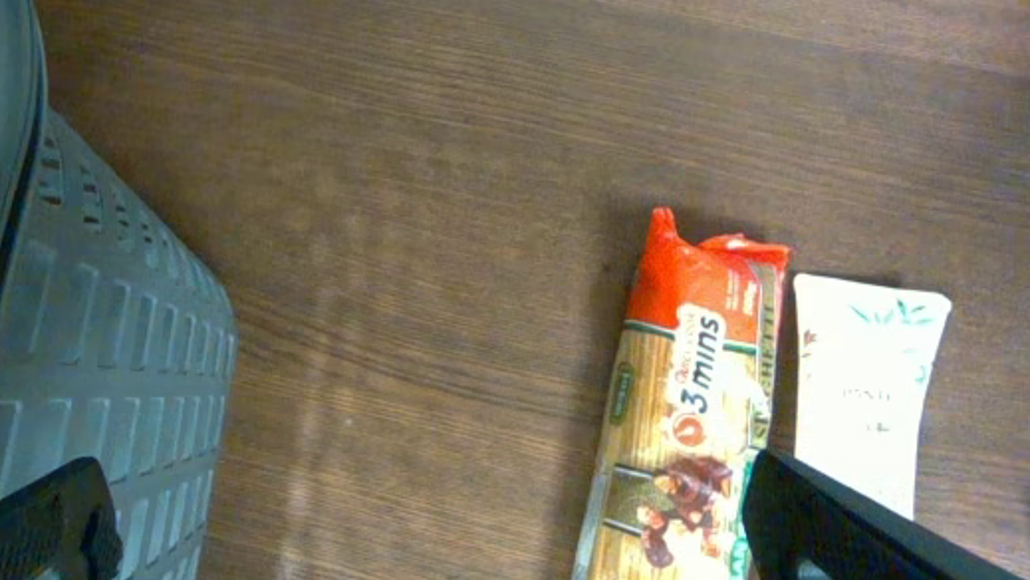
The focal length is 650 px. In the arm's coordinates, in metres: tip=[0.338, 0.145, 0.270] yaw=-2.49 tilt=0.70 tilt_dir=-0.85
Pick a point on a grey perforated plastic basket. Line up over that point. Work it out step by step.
Grey perforated plastic basket: at (18, 332)
Spot straight below the gripper: (458, 440)
Offset right in the image ≈ -0.098 m
Offset up in the image ≈ 0.030 m
Image right, in the arm's axes = (cos(yaw), sin(yaw)) = (cos(-2.49), sin(-2.49)) = (-0.795, -0.606)
Image up, in the arm's axes = (-sin(yaw), cos(yaw)) = (0.606, -0.795)
Move = offset right × image right + offset up × image up = -0.098 × (-0.795, -0.606) + 0.030 × (0.606, -0.795) = (0.096, 0.036) m
Target = tip + move = (0.338, 0.145) + (0.096, 0.036) = (0.434, 0.181) m
Distance to move = √(0.096² + 0.036²) = 0.103 m
Lined up to begin with (within 0.02 m)? 0.103 ≥ 0.02, so no
